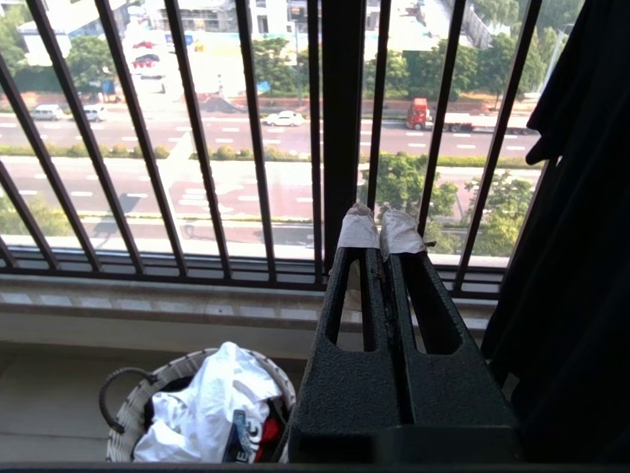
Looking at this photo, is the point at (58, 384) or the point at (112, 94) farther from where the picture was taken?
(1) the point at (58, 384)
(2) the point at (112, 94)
1
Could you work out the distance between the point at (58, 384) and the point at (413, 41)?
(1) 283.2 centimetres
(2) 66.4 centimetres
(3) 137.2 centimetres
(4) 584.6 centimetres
3
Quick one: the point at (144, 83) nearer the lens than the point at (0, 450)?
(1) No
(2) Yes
2
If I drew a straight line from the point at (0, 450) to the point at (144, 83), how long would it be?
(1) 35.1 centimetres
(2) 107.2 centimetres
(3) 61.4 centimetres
2
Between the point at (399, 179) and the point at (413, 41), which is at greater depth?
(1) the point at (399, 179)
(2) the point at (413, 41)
1
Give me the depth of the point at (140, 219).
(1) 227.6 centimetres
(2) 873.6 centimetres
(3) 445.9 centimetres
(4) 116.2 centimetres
4
